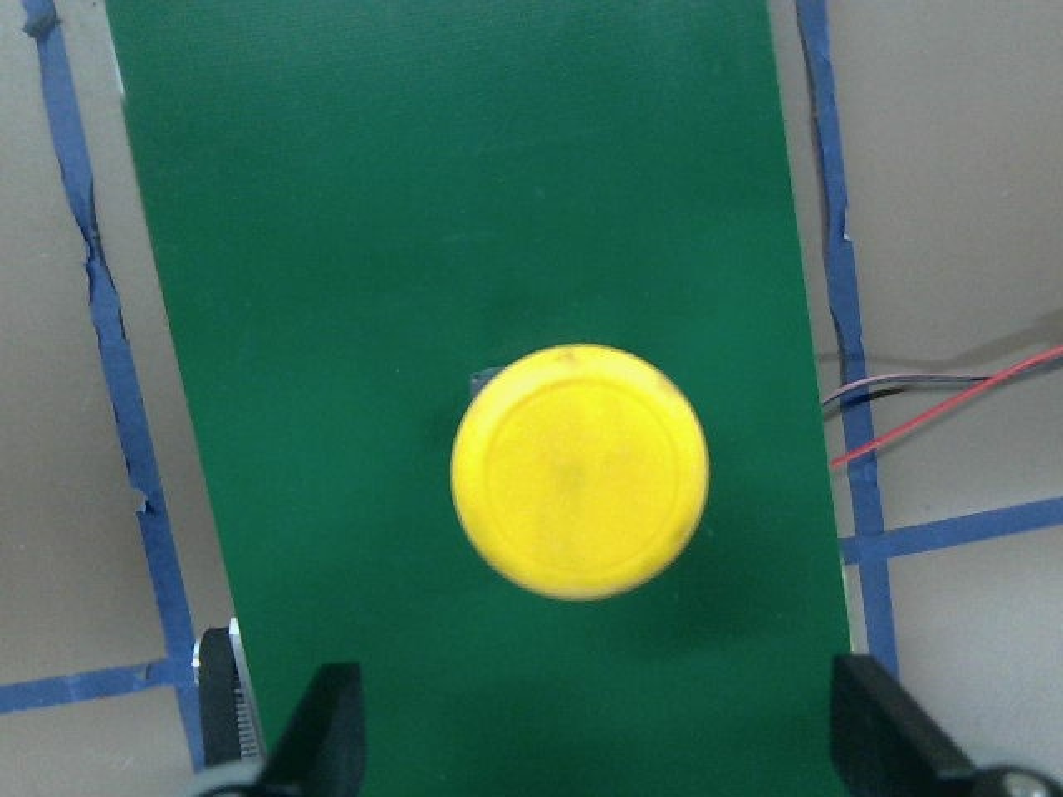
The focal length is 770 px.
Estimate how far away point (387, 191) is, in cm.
18.0
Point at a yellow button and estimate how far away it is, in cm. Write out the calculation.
Position in the image: (578, 469)
Endpoints: (450, 472), (708, 472)
Size in the image = 708 - 450 = 258 px
True size ≈ 5.0 cm
Depth = focal length * true size / size in the image = 770 * 5.0 / 258 = 14.9 cm
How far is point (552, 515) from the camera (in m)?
0.146
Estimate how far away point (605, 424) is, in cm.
14.5
